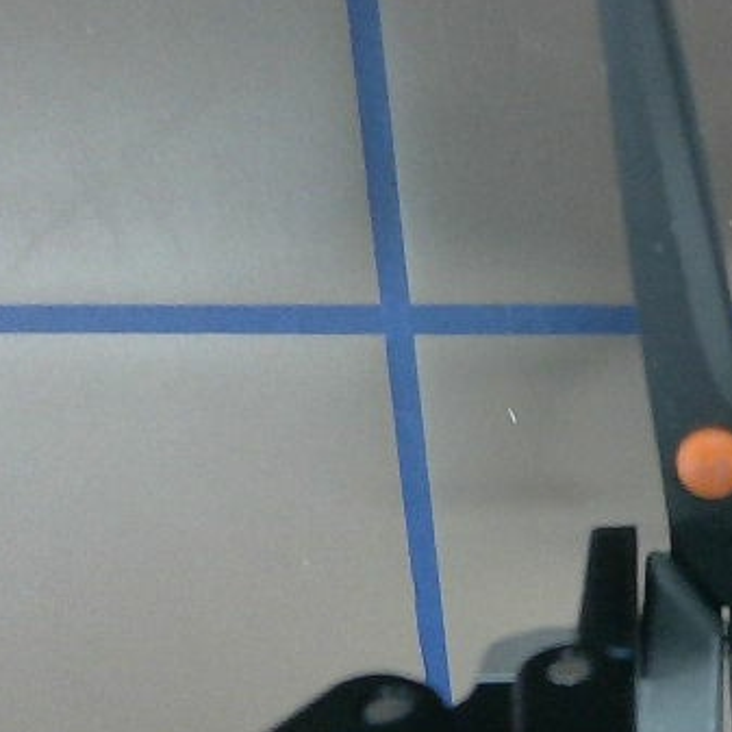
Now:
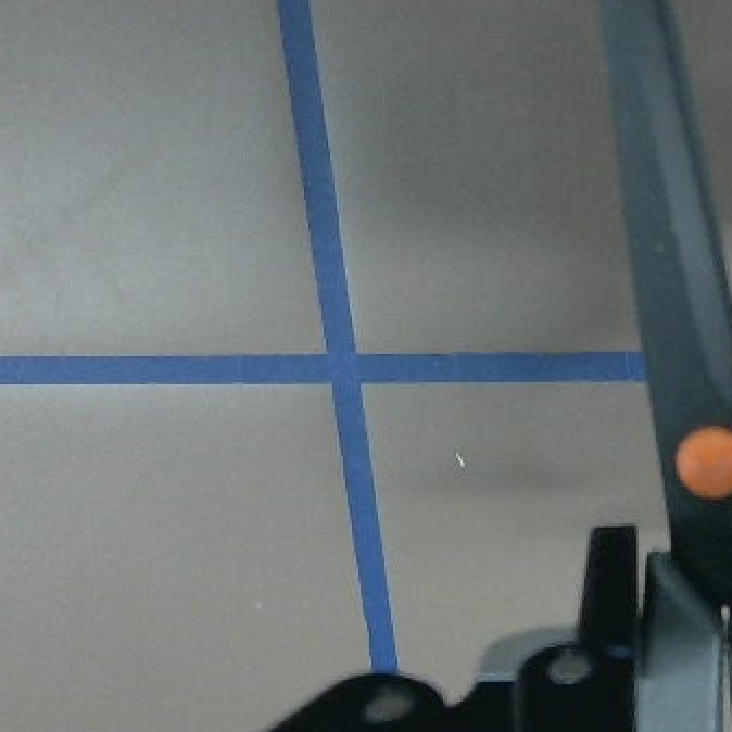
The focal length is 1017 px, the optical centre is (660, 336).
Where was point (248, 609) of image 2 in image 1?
[294, 567]
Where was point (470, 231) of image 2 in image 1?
[527, 179]
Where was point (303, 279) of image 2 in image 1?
[359, 227]
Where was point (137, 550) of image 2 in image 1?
[185, 505]
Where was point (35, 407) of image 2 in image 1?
[89, 357]
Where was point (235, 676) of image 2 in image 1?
[279, 637]
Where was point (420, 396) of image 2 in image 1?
[473, 349]
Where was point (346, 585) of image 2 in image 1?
[393, 543]
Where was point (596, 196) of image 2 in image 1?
hidden
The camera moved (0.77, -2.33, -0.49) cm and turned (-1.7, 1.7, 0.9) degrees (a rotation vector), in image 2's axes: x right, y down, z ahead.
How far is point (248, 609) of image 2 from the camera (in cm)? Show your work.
Match in image 1: (294, 567)
Lens distortion: small
Without the rotation = (294, 567) rotated by (1.7, -1.7, -0.9) degrees = (265, 544)
Parallax in y = 544 - 609 = -65 px
Pixels from centre = 544 - 336 = 208 px
Depth = (focal length * move down - pixels from centre * move ahead) / parallax = (1017 * (-2.33) - 208 * (-0.49)) / (-65) = (-2369.61 - (-101.92)) / (-65) = -2267.69 / (-65) = 34.9 cm
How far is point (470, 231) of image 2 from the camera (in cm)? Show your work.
Match in image 1: (527, 179)
Lens distortion: small
Without the rotation = (527, 179) rotated by (1.7, -1.7, -0.9) degrees = (493, 150)
Parallax in y = 150 - 231 = -81 px
Pixels from centre = 150 - 336 = -186 px
Depth = (focal length * move down - pixels from centre * move ahead) / parallax = (1017 * (-2.33) - (-186) * (-0.49)) / (-81) = (-2369.61 - 91.14) / (-81) = -2460.75 / (-81) = 30.4 cm
